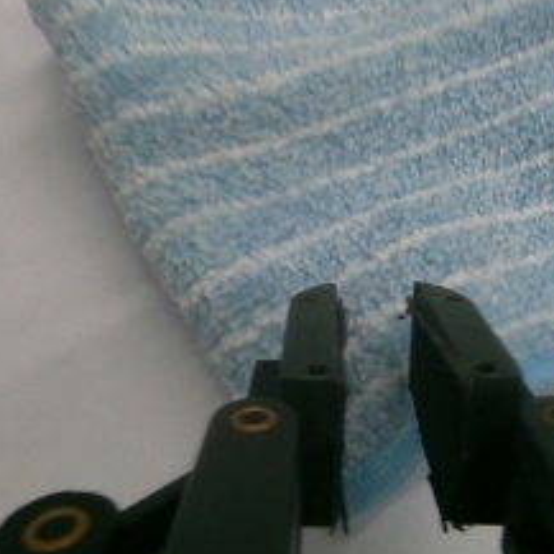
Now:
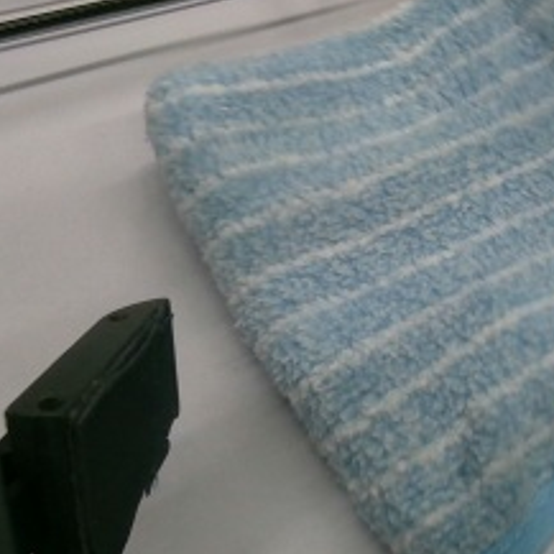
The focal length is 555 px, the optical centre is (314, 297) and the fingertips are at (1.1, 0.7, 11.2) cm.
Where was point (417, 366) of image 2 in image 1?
[315, 282]
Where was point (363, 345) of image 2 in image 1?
[263, 255]
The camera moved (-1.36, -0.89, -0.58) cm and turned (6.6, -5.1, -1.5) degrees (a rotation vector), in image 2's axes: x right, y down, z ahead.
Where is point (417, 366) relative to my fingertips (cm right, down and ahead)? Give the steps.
Same point in image 1: (315, 282)
Lens distortion: small
Corrected for the turn = (315, 282) rotated by (-6.6, 5.1, 1.5) degrees = (364, 347)
Shift in x = 364 - 417 = -53 px
Pixels from centre = 364 - 314 = 50 px
Depth = (focal length * move right - pixels from centre * move ahead) / shift = (555 * (-1.36) - 50 * (-0.58)) / (-53) = (-754.8 - (-29)) / (-53) = -725.8 / (-53) = 13.7 cm
Right of the camera = (x - centre x) * depth / focal length = (417 - 314) * 13.7 / 555 = 2.5 cm
Down from the camera = (y - centre y) * depth / focal length = (366 - 297) * 13.7 / 555 = 1.7 cm
Offset = (right, down, depth) - fingertips = (2.5, 1.7, 13.7) - (1.1, 0.7, 11.2) = (1.4, 1.0, 2.5) cm
Between the fingers? no
